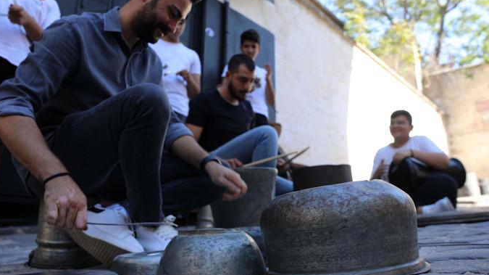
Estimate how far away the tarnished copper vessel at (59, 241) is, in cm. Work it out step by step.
Edges: (39, 205), (96, 265)
Actual size ≈ 36.3 cm
Size in pixels = √((96 − 39)² + (265 − 205)²) = 83 px
Focal length ≈ 380 px
Distance = focal length × actual size / size in pixels = 380 × 36.3 / 83 = 166.2 cm
